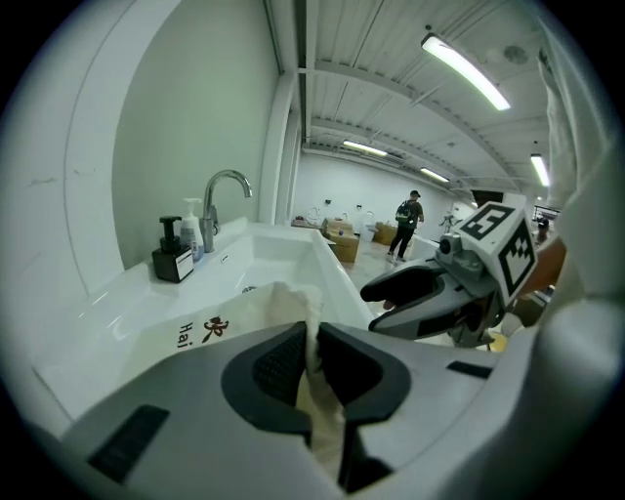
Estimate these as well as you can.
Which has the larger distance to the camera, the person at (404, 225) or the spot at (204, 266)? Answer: The person at (404, 225), by depth.
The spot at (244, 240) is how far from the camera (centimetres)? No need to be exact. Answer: About 66 cm.
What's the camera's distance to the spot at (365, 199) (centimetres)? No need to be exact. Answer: 484 cm, roughly.
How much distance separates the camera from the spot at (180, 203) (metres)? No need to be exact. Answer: Maybe 0.48 m.
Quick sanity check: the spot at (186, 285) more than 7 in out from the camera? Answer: Yes.
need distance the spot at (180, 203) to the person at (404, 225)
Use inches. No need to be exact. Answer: Roughly 148 in.
